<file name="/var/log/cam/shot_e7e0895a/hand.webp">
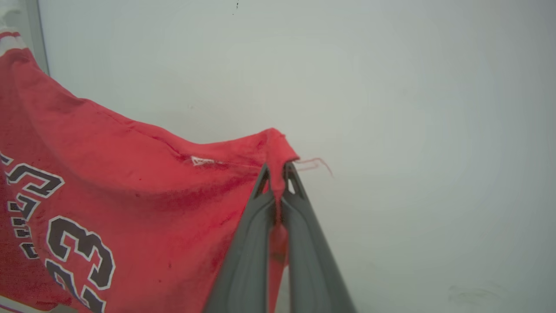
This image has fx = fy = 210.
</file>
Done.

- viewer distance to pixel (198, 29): 48 centimetres.
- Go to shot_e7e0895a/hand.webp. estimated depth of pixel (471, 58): 31 centimetres.
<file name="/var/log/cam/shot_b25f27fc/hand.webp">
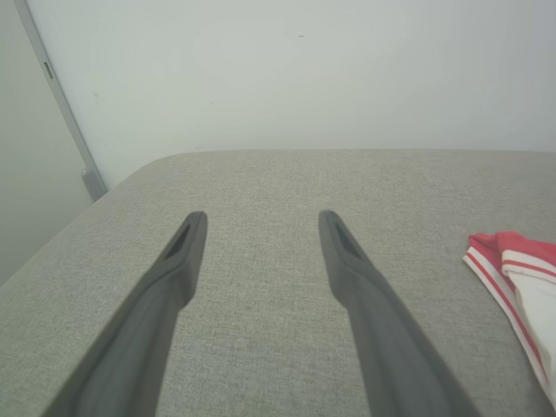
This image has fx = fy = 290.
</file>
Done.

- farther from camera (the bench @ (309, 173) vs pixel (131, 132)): Pixel (131, 132).
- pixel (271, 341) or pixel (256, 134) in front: Pixel (271, 341).
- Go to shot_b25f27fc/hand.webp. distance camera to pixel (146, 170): 47 centimetres.
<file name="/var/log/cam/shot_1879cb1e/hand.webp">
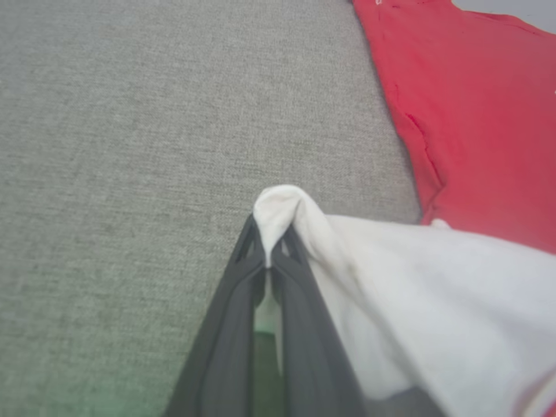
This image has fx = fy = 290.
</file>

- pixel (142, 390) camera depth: 8 centimetres.
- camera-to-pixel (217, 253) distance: 10 centimetres.
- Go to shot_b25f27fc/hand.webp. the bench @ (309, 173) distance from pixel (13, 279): 37 centimetres.
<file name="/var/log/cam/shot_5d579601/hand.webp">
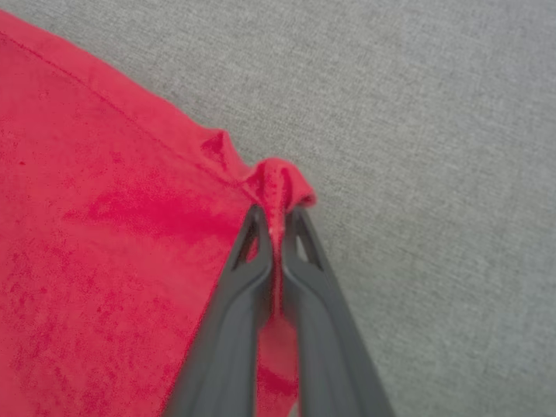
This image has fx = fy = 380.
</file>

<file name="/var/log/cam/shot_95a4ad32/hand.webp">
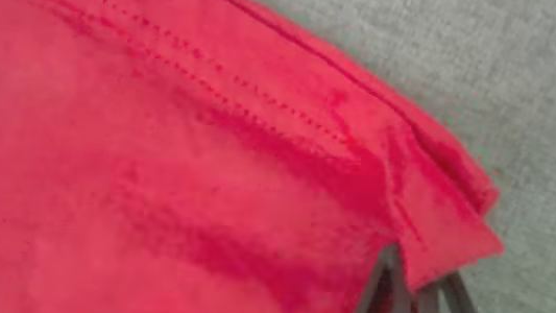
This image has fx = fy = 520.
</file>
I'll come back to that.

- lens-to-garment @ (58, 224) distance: 13 centimetres.
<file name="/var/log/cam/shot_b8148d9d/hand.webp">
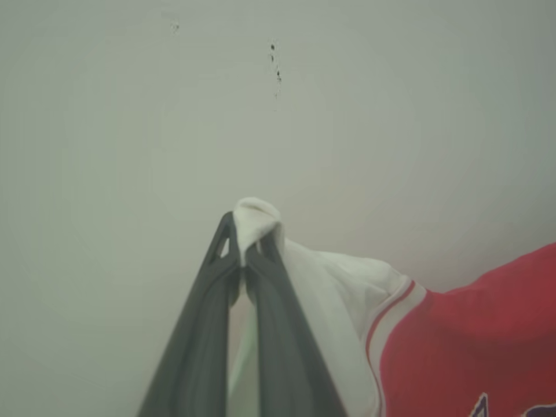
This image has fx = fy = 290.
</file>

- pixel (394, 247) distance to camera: 33 centimetres.
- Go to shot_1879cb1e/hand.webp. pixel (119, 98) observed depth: 13 centimetres.
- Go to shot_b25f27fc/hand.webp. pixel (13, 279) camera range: 29 centimetres.
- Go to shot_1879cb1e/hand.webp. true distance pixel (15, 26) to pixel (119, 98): 10 centimetres.
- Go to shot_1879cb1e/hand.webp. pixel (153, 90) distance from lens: 14 centimetres.
